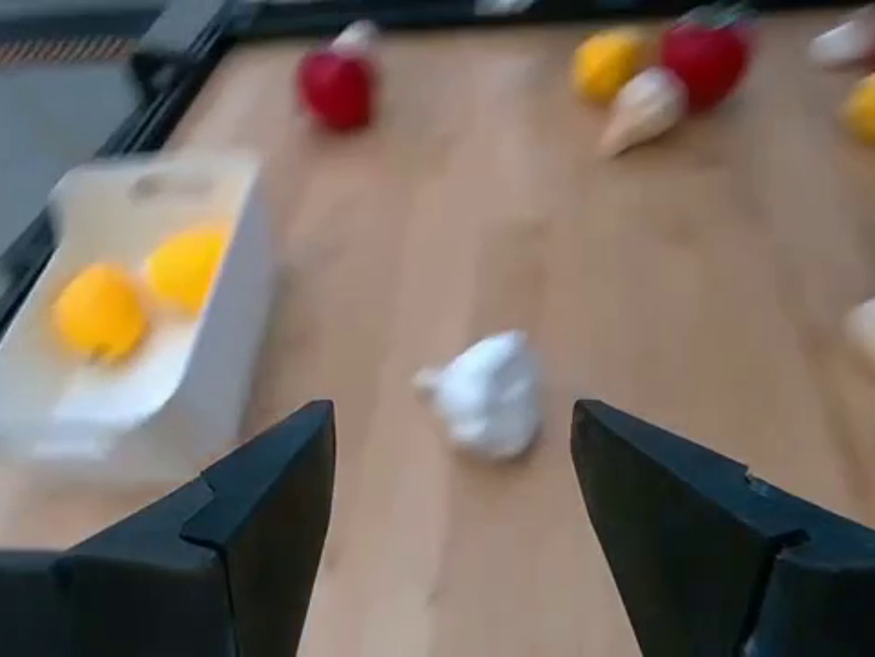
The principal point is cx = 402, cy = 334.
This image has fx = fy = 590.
(1) Provide the 3D position vector of the garlic bulb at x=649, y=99 in the camera's frame, axes x right, y down, z forward, in m.
Solution: (0.177, -0.168, 0.420)
(2) Can you work out the 3D position of the lemon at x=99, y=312 relative to the camera? Please use x right, y down, z forward and give the numbers in m.
Solution: (-0.183, -0.013, 0.355)
